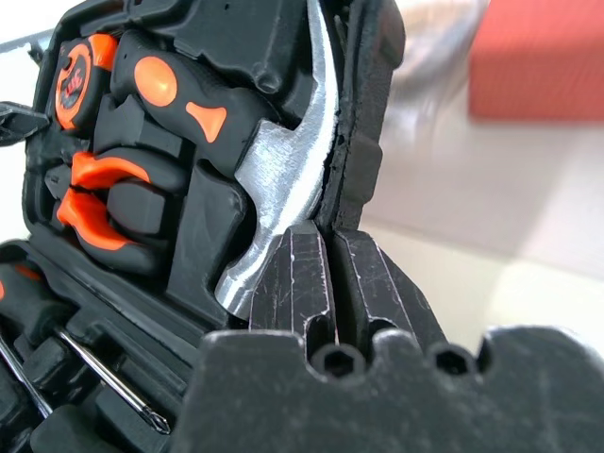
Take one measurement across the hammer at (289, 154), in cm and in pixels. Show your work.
Actual span ≈ 8.2 cm
Endpoints: (225, 308), (331, 55)
Span in pixels = √((331 − 225)² + (308 − 55)²) = 274 px
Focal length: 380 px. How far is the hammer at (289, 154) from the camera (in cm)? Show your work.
Depth = focal length × actual span ÷ span in pixels = 380 × 8.2 ÷ 274 = 11.4 cm
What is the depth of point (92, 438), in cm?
13.3
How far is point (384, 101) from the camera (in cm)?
10.7
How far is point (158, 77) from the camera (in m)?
0.149
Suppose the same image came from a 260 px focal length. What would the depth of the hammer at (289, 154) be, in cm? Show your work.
Depth = focal length × actual span ÷ span in pixels = 260 × 8.2 ÷ 274 = 7.8 cm
